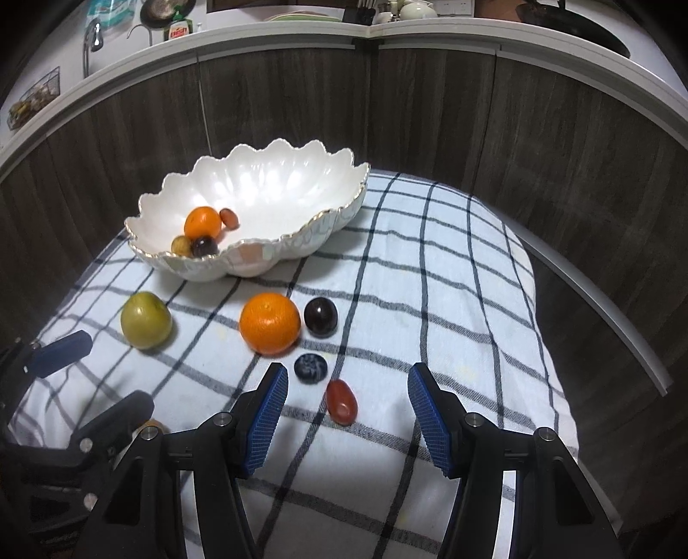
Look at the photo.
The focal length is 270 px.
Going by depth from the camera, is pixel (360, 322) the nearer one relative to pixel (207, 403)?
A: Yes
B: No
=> B
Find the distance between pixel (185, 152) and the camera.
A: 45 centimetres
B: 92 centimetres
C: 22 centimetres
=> A
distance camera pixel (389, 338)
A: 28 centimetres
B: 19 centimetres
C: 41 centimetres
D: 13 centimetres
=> B
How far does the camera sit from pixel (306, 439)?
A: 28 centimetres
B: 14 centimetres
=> B
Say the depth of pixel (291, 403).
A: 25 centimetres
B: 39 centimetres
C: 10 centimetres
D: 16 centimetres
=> D
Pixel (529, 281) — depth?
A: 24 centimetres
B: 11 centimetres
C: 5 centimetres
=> A
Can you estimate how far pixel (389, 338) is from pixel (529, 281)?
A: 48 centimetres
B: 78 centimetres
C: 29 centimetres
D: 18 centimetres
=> D
